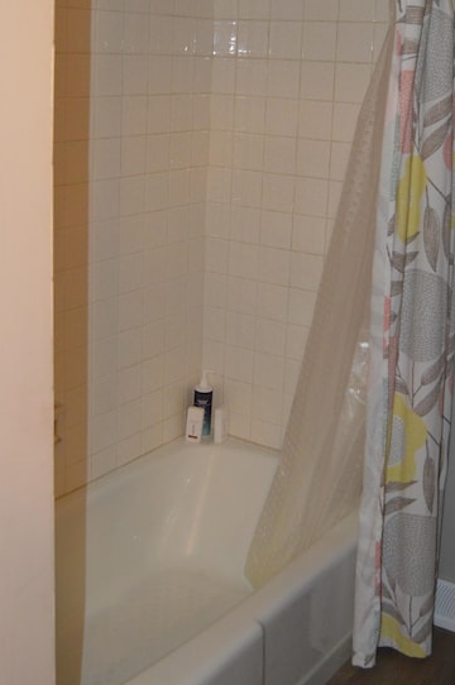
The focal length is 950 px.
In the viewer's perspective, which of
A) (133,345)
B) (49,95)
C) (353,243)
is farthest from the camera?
(133,345)

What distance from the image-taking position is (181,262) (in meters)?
2.99

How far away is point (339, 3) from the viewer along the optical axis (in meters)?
2.67

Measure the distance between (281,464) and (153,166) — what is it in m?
0.93

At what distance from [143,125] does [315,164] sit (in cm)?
53

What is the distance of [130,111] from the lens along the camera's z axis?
8.67 ft

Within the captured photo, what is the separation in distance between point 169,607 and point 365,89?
158cm

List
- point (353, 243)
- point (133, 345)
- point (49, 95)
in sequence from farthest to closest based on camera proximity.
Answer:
point (133, 345) > point (353, 243) > point (49, 95)

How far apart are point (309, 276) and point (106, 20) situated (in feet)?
3.17

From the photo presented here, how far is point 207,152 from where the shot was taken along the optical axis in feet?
9.83

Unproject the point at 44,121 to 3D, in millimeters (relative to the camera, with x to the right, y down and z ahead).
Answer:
(-251, -302, 1286)

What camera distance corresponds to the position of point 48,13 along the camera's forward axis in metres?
1.25

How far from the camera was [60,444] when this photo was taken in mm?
2675

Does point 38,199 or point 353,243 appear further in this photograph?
point 353,243

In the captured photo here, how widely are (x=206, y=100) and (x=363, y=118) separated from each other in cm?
73

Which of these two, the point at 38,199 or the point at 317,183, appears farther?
the point at 317,183

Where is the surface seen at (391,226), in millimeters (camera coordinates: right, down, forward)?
(398, -281, 2302)

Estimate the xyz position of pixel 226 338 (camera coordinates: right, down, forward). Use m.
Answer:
(0.00, -0.02, 3.12)

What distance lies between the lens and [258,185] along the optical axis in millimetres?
2936

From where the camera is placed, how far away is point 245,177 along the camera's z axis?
2.95 meters

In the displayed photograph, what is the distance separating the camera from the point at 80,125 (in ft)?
8.16

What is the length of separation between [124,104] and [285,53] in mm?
532

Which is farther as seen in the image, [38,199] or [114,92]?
[114,92]
